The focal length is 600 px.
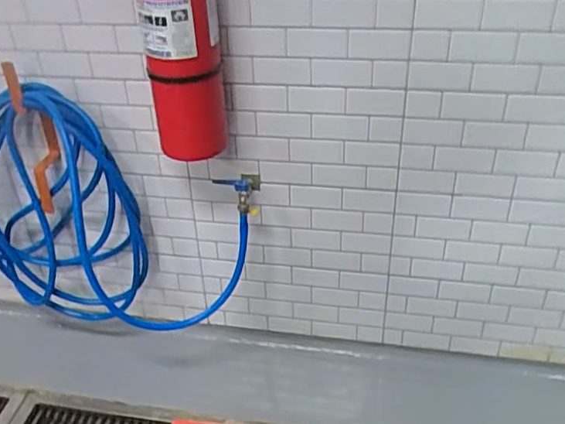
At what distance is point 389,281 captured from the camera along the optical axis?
1603mm

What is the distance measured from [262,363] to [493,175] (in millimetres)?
902

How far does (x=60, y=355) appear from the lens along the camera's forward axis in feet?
6.60

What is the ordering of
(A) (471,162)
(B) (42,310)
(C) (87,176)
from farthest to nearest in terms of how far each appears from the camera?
(B) (42,310) → (C) (87,176) → (A) (471,162)

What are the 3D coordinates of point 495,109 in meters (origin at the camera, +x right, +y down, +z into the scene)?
(0.449, -0.217, 1.292)

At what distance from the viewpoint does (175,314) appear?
72.09 inches

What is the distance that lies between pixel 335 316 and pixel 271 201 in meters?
0.40

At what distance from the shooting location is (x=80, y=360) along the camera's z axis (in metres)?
1.99

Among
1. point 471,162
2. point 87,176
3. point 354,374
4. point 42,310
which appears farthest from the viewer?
point 42,310

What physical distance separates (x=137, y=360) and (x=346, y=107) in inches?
42.66

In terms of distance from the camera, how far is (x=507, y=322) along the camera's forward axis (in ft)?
5.22

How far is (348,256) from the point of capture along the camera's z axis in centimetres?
159.5

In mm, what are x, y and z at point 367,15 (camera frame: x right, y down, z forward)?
(188, -435, 1345)

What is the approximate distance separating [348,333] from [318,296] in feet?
0.48

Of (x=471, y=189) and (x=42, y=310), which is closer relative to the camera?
(x=471, y=189)

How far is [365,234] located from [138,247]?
66.7 centimetres

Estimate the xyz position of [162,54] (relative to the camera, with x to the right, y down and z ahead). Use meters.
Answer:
(-0.257, -0.337, 1.281)

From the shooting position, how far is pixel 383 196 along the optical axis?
1474 mm

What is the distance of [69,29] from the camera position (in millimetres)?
1525

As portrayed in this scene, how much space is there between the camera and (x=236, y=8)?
1.50 m

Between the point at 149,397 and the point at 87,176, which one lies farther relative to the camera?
the point at 149,397

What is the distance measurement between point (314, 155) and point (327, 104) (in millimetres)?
130
